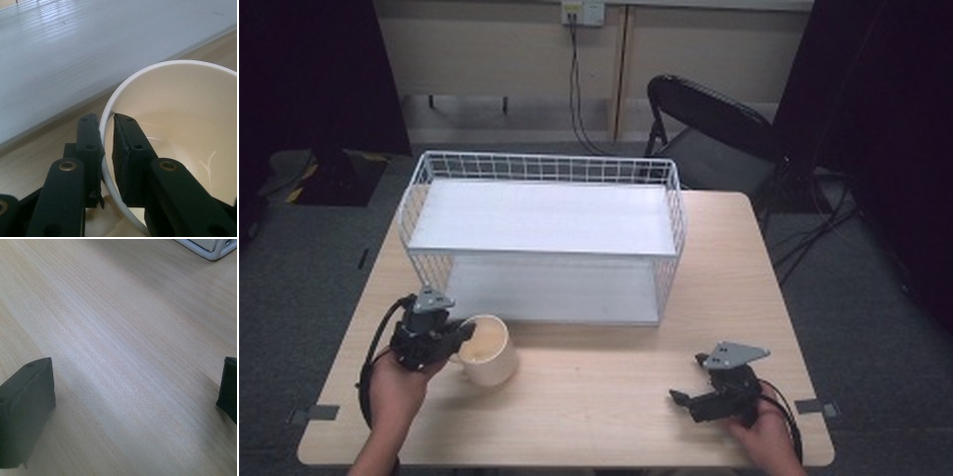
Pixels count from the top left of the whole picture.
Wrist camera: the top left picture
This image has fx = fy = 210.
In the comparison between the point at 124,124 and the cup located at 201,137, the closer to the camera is the point at 124,124.
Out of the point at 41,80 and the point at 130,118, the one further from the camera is the point at 41,80.
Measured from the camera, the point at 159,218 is 70 millimeters away.
